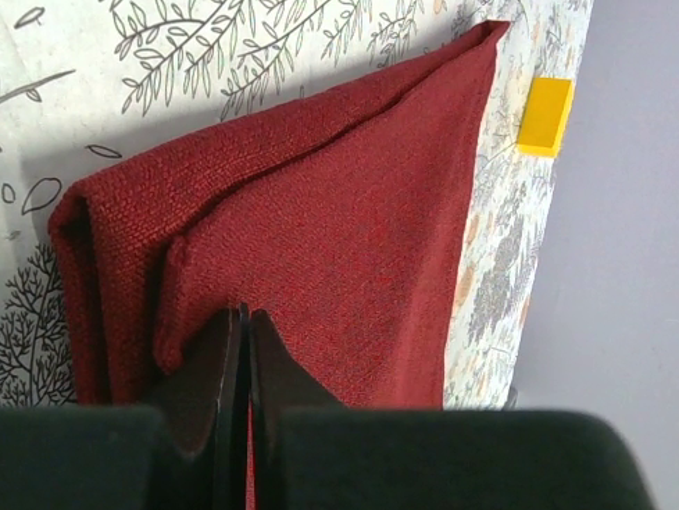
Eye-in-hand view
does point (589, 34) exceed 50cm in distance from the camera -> yes
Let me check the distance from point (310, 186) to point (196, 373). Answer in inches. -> ~3.0in
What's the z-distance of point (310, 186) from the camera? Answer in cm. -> ~16.1cm
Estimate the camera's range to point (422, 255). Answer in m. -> ~0.273m
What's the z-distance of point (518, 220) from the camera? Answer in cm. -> ~53.4cm
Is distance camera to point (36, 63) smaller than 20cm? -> yes
